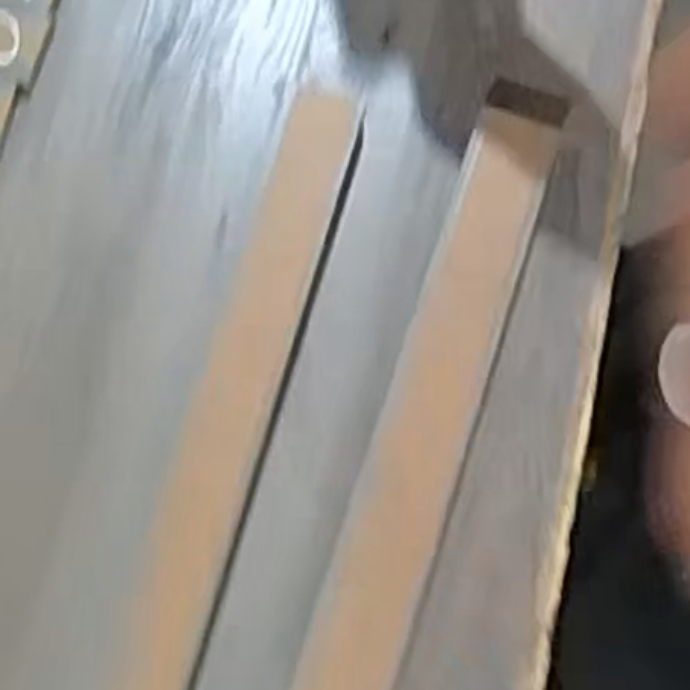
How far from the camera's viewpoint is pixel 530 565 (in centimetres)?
48.3

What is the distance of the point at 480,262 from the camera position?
1.614 feet

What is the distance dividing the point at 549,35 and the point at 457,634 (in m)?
0.31

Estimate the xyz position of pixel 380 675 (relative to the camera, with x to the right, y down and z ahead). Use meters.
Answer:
(0.014, 0.141, 0.457)

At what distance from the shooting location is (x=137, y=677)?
1.799 feet

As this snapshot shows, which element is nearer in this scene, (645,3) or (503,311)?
(503,311)

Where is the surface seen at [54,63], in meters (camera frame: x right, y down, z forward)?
(-0.152, -0.148, 0.520)

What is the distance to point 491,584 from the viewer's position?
47.6 centimetres

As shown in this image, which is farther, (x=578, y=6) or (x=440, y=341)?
(x=578, y=6)

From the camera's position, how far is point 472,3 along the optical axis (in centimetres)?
55.5

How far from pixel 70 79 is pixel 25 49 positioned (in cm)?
2.8

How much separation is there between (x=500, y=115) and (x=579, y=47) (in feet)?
0.25

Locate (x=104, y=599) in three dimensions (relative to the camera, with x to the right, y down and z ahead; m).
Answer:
(-0.132, 0.139, 0.565)

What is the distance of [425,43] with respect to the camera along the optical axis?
1.778ft

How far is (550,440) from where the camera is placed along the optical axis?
49.4 cm

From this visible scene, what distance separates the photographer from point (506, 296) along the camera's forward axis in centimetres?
49.5

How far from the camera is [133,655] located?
1.812ft

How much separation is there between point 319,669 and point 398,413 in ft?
0.38

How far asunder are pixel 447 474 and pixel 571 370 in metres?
0.08

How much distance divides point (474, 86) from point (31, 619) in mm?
371

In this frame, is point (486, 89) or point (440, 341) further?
point (486, 89)
